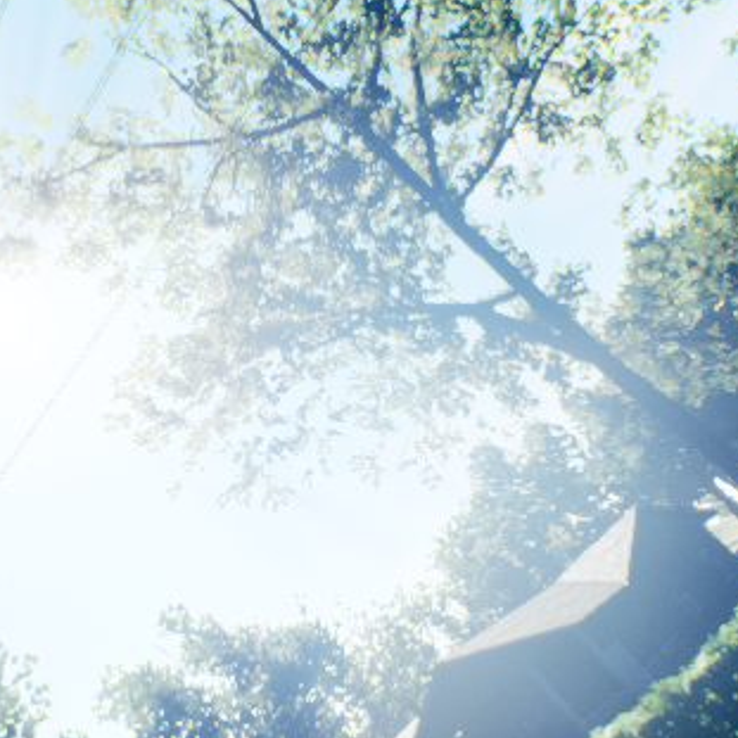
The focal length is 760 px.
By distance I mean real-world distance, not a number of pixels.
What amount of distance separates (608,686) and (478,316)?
18.0 metres

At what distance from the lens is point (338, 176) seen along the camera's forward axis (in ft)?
61.0

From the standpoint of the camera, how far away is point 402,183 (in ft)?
66.7

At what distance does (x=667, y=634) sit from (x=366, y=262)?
18.3m

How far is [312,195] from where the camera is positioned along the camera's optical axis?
65.2 ft

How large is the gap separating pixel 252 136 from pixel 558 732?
88.4 ft

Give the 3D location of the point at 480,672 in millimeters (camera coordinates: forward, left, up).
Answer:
(27814, -3990, -11421)

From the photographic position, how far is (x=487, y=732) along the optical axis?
33.5 m

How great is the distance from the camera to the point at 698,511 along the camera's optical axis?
1484 inches

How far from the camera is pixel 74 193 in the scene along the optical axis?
1680 centimetres

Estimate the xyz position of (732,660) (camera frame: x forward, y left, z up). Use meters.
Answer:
(14.64, -6.70, -5.57)

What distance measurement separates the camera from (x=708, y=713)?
15.1 m

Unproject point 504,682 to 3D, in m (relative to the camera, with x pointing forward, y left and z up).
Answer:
(27.28, -4.76, -11.52)

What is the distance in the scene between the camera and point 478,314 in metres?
21.2

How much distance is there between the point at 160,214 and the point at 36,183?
13.4 feet

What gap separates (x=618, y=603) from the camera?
29.9 m
